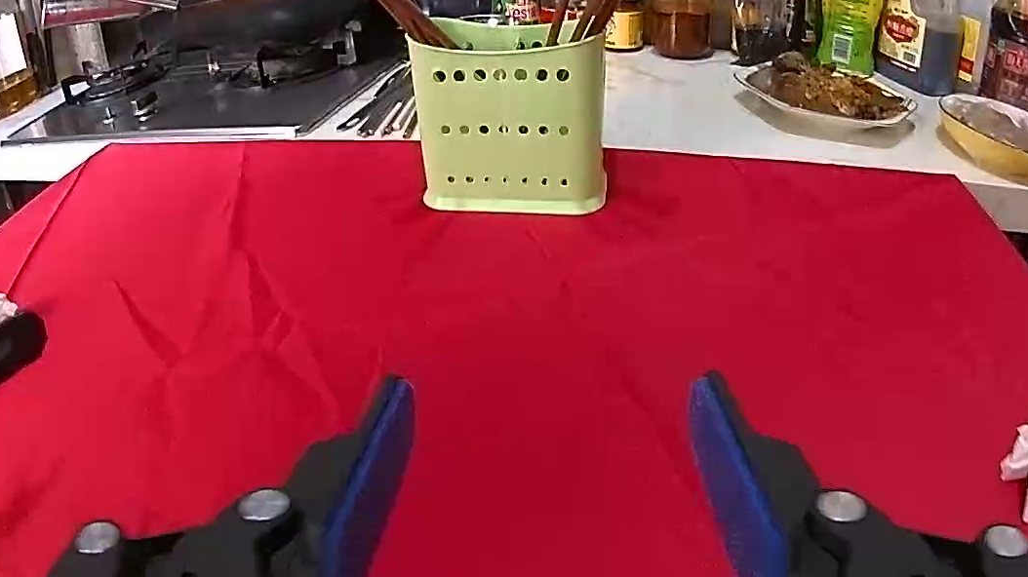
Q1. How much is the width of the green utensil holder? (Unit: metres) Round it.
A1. 0.13 meters.

